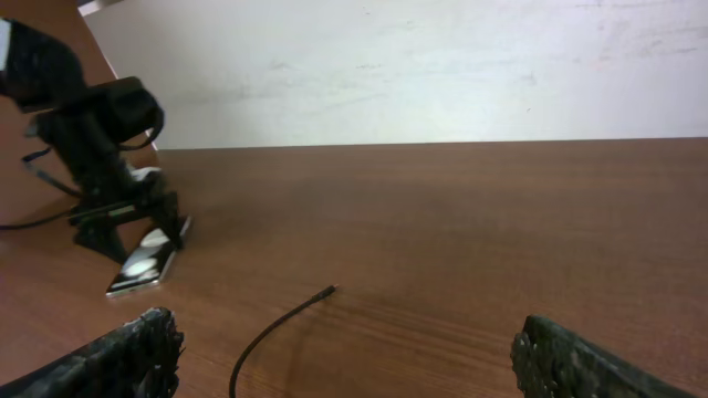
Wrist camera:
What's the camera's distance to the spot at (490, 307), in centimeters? The camera is 30.4cm from the spot at (490, 307).
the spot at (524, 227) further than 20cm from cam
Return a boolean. True
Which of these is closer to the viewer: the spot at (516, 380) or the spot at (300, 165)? Closer: the spot at (516, 380)
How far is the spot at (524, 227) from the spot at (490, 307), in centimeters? Roughly 12.6cm.
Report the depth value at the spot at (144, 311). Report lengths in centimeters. About 40.3cm.
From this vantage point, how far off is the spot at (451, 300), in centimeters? I'd say 32.2cm.
